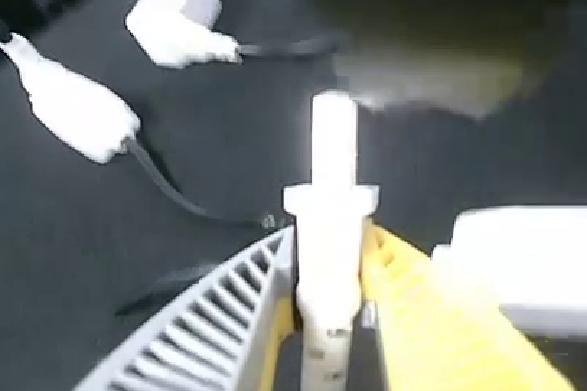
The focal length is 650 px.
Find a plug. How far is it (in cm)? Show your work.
Pixel: (74, 106)
Edges: (45, 124), (79, 73)
Size in the image = sqrt((79 - 45)^2 + (124 - 73)^2) = 61 px
True size ≈ 2.8 cm
Distance from the camera = focal length * true size / size in the image = 650 * 2.8 / 61 = 29.8 cm
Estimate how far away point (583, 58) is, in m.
0.257
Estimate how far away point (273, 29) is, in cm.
32.8
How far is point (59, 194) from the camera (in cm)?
30.9
